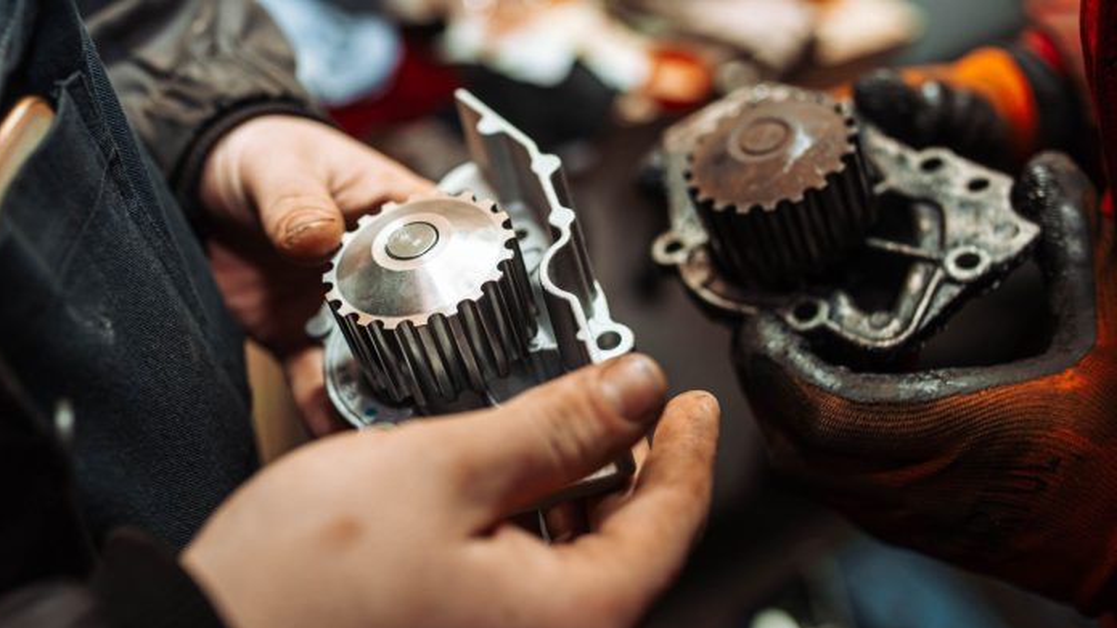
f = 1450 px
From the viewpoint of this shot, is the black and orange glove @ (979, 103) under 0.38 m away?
No.
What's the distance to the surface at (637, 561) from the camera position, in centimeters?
34.0 cm.
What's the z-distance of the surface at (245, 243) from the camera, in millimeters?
512 mm.
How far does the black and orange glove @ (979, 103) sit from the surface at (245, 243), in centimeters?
25.5 cm.
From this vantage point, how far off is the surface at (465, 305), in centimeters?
37.7 cm.
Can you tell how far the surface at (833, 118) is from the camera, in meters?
0.429 m.
